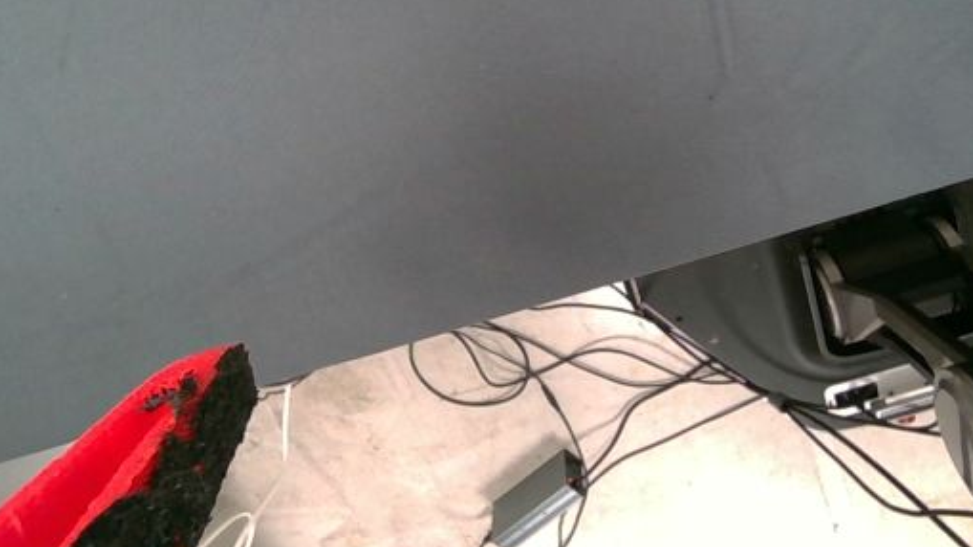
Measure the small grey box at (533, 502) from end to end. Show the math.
Actual size ≈ 26.8 cm
Edge pixels: (489, 537), (581, 465)
Size in pixels = √((581 − 489)² + (537 − 465)²) = 117 px
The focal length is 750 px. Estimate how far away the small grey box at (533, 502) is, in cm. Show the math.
Distance from the camera = focal length × actual size / size in pixels = 750 × 26.8 / 117 = 171.8 cm
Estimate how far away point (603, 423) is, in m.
1.606
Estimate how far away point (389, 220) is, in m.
0.309
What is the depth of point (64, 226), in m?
0.304
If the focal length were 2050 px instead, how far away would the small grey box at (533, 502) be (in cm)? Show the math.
Distance from the camera = focal length × actual size / size in pixels = 2050 × 26.8 / 117 = 469.6 cm
